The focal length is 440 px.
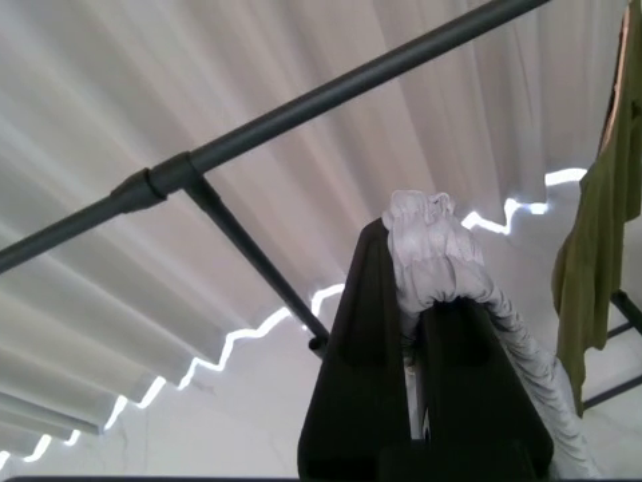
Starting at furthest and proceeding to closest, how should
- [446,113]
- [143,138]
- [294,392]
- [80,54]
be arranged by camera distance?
[294,392] > [446,113] > [143,138] > [80,54]

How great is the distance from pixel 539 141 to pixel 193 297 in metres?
1.235

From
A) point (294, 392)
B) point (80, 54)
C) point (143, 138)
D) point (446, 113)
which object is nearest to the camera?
point (80, 54)

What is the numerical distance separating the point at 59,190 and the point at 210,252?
414 mm

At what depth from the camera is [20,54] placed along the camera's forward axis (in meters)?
0.874

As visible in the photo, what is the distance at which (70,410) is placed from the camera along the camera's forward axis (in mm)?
1621

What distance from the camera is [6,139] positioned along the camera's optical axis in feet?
3.184

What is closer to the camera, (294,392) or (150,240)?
(150,240)

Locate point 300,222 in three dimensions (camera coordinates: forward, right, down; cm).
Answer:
(138.2, -6.0, -5.6)

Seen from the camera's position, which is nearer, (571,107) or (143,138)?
(143,138)

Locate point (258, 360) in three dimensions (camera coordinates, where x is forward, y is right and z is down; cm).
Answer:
(159.3, -21.8, 43.4)

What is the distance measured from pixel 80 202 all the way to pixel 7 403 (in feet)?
2.864

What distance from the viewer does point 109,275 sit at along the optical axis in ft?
4.208

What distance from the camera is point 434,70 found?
1.113 metres

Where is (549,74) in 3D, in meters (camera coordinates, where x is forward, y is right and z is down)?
(1.207, 0.667, -0.487)

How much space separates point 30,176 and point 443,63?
1029mm

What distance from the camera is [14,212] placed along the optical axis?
1084 mm

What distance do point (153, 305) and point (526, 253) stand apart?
4.057ft

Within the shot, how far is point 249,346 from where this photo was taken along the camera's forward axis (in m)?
1.651

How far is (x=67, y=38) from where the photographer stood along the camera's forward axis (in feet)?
2.875

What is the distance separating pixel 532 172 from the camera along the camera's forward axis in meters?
1.422

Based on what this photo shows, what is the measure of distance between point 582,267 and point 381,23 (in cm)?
76.0
